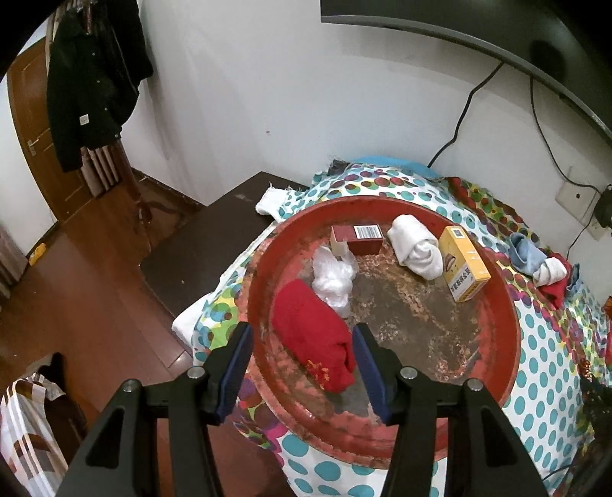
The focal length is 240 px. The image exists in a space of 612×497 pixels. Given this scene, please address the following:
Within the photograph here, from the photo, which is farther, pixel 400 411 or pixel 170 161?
pixel 170 161

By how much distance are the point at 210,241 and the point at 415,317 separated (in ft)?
1.538

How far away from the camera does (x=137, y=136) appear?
4.169ft

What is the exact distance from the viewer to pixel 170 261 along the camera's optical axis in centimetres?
49.2

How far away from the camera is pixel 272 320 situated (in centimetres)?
21.9

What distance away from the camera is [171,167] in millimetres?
1204

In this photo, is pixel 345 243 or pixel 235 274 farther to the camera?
pixel 235 274

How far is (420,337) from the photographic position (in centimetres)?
22.5

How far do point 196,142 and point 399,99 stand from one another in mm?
867

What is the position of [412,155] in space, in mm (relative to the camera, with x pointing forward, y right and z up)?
(417, 234, 227)

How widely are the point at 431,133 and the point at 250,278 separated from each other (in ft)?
1.413

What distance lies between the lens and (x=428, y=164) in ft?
1.313

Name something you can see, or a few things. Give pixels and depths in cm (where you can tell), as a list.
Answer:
- rolled white sock [415, 250]: 25.9 cm
- red sock [312, 335]: 17.4 cm
- round red tray [509, 306]
- yellow box [463, 264]: 23.2 cm
- crumpled clear plastic bag [333, 281]
- dark red box [358, 239]: 27.7 cm

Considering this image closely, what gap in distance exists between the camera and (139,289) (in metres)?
1.019

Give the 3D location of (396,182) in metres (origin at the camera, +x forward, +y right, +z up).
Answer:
(0.372, 0.166, 0.142)

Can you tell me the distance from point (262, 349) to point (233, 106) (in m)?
0.735

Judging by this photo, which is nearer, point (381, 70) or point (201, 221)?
point (381, 70)

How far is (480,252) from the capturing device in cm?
25.7
